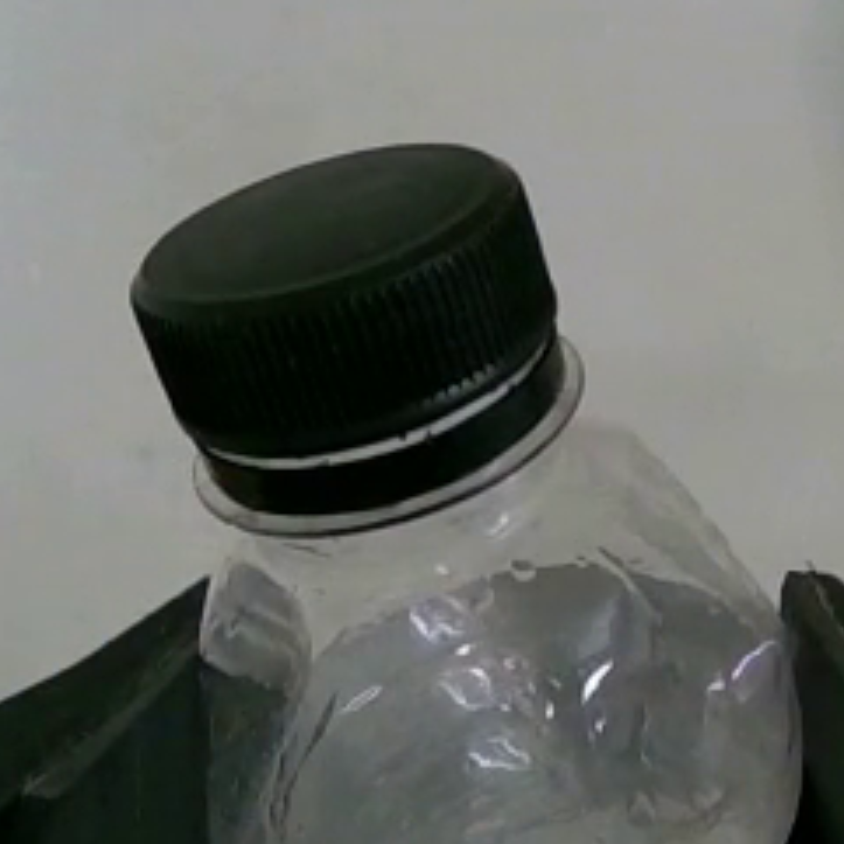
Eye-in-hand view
**Question:** If a robot told to pick up whichever of the bottle near [509, 726] or the cap near [344, 306] is on the right grabbed the wrong one, which did it grab?
a) the cap
b) the bottle
**Answer:** a

**Question:** If objects were handed over in order from the top of the image to the bottom, which of the bottle near [509, 726] or the cap near [344, 306] would be handed over first?
a) the bottle
b) the cap
**Answer:** b

**Question:** Seen by the camera, which item is not farther right, the cap near [344, 306] or the bottle near [509, 726]?
a) the bottle
b) the cap
**Answer:** b

